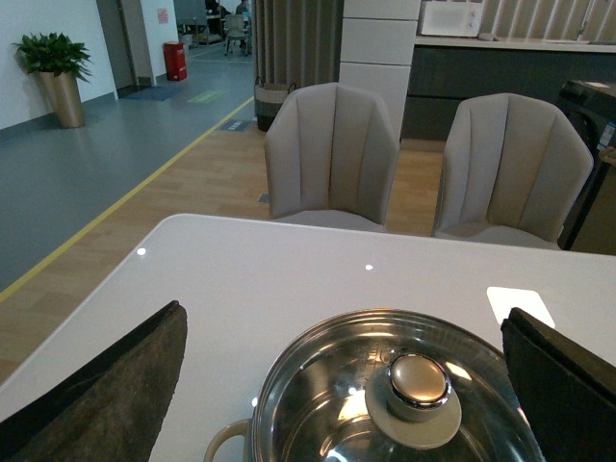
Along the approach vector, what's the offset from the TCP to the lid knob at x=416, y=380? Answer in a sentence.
The approach-axis offset between the TCP and the lid knob at x=416, y=380 is 4.0 in.
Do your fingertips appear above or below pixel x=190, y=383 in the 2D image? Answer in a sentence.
The fingertips appear above pixel x=190, y=383 in the 2D image.
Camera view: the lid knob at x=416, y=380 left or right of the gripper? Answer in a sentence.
Relative to the end effector, the lid knob at x=416, y=380 falls on the right.
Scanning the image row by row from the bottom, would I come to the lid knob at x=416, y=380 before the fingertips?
Yes.
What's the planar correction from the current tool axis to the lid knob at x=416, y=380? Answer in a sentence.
In the gripper's own frame, pointing the fingers straight at the lid knob at x=416, y=380 calls for a shift of 2.6 in to the right and 5.9 in down.
